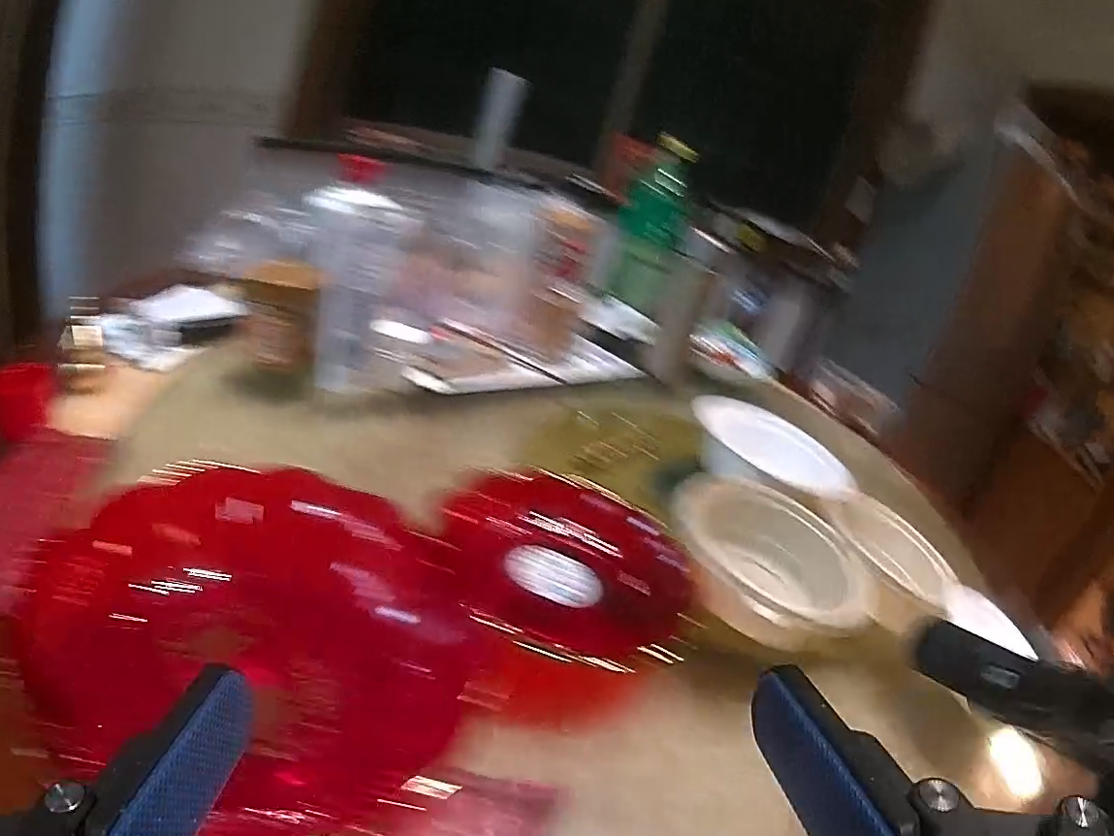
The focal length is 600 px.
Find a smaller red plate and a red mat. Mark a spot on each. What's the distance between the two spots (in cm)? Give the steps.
Smaller red plate: pixel (566, 573), depth ≈ 35.6 cm
Red mat: pixel (15, 505), depth ≈ 28.8 cm
Gap in the image plane ≈ 35.0 cm
Depth gap = 35.6 − 28.8 = 6.8 cm
Distance = √(gap in the image plane² + depth gap²) = √(35.0² + 6.8²) = 35.7 cm
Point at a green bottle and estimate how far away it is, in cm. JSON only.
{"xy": [651, 221], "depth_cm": 91.7}
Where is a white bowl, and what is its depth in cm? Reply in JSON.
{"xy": [771, 442], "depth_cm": 53.8}
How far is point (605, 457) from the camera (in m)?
0.50
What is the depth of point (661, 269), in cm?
97.2
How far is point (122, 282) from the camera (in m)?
1.47
